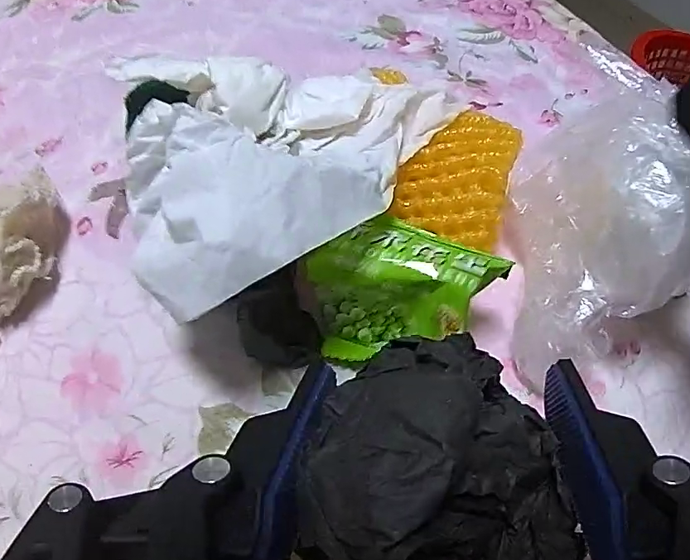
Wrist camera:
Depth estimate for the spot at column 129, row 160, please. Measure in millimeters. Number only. 144
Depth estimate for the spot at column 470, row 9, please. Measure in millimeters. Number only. 297
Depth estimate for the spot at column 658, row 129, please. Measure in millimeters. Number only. 132
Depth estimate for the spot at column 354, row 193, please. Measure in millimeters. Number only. 133
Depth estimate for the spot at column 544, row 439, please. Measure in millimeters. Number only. 90
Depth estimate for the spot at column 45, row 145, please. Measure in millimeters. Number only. 223
